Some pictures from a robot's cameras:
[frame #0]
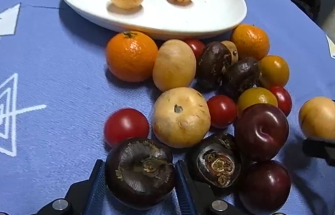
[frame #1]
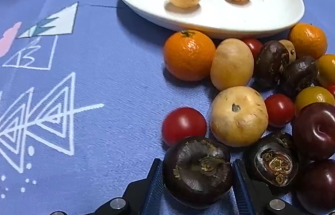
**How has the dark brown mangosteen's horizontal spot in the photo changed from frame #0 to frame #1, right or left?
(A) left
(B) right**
B

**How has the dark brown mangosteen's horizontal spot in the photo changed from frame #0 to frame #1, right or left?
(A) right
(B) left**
A

